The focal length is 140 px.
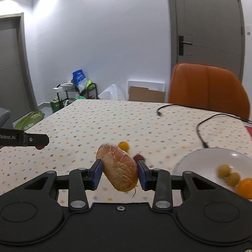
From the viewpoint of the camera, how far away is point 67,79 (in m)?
2.085

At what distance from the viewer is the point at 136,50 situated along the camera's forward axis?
5.114ft

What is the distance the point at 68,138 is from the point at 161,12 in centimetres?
165.9

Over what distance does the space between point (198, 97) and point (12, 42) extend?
9.407 ft

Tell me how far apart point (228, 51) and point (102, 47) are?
1.546 m

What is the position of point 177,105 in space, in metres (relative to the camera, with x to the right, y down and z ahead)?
(0.196, -0.077, 0.519)

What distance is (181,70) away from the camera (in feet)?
1.871

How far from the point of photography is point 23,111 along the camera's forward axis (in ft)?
7.508

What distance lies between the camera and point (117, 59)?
1686 mm

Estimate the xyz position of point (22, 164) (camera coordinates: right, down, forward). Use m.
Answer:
(-0.248, 0.092, 0.274)

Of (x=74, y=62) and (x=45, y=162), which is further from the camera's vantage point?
(x=74, y=62)

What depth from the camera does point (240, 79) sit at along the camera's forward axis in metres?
1.219

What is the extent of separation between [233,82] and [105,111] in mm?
641

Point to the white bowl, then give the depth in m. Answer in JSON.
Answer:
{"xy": [204, 157], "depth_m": 0.240}

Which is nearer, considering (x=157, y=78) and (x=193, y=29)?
(x=193, y=29)

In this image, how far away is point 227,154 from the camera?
0.764ft

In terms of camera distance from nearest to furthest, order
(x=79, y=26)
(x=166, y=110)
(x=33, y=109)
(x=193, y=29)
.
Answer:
(x=166, y=110)
(x=193, y=29)
(x=79, y=26)
(x=33, y=109)

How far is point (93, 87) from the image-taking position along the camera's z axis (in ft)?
6.399
